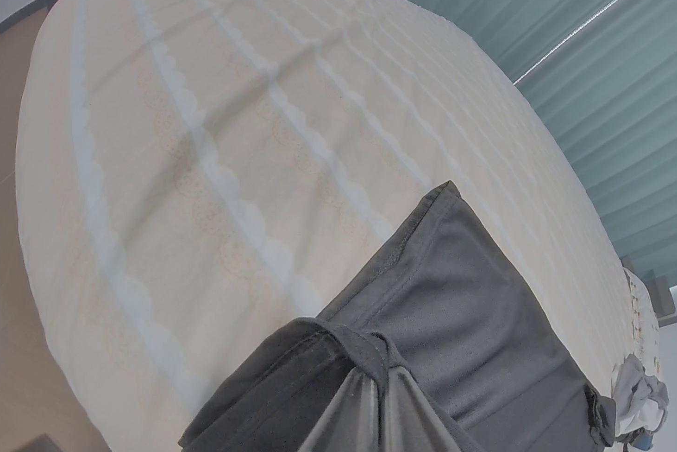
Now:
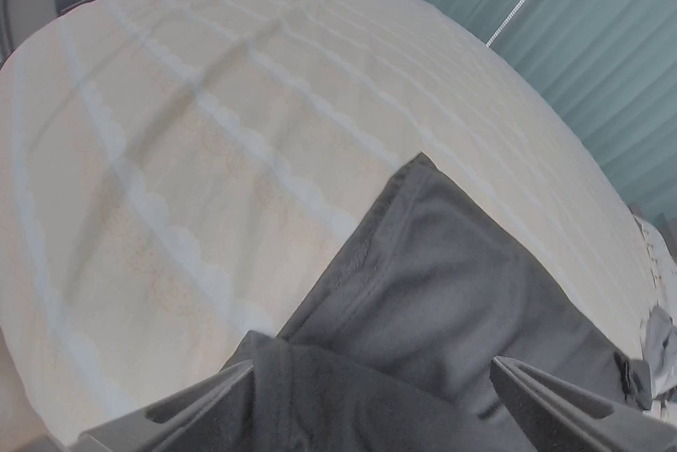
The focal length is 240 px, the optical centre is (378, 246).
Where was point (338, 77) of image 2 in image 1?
[388, 99]
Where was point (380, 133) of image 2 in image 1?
[418, 157]
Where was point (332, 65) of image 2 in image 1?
[384, 86]
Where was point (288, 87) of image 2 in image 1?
[347, 100]
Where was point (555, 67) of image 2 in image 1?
[574, 115]
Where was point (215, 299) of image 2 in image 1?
[275, 269]
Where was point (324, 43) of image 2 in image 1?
[377, 63]
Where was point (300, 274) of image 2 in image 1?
[347, 263]
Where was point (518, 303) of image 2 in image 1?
[509, 321]
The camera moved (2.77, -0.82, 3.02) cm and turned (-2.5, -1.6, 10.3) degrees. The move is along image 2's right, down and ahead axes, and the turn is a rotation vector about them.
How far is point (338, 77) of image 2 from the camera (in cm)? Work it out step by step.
Match in image 1: (388, 99)
Lens distortion: too large to triangulate
Depth ~ 21.5 cm
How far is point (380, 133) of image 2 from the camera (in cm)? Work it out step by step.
Match in image 1: (418, 157)
Lens distortion: small
Without the rotation = (418, 157) rotated by (2.5, 1.6, -10.3) degrees = (408, 138)
Disparity in x = 408 - 380 = 28 px
Pixels from centre = 408 - 378 = 30 px
Depth = (focal length * move right - pixels from centre * move ahead) / disparity = (240 * 2.77 - 30 * 3.02) / 28 = (664.8 - 90.6) / 28 = 574.2 / 28 = 20.5 cm
